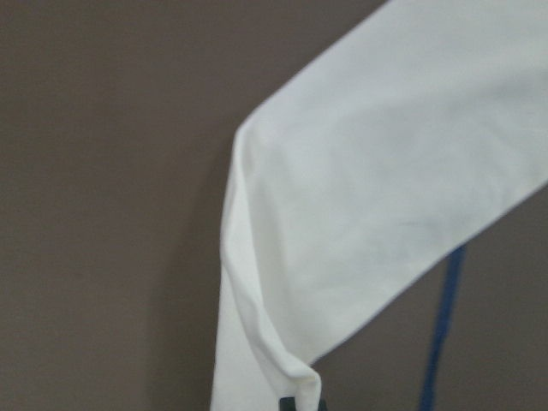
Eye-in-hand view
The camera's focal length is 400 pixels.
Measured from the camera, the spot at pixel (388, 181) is 20.6 cm away.
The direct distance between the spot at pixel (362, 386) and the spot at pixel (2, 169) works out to 21.3 cm.
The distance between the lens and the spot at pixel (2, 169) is 17.1 cm.
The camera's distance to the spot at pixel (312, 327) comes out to 21.0 cm.
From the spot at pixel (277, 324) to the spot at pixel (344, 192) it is 7.7 cm.
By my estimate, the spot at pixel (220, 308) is 19.6 cm from the camera.
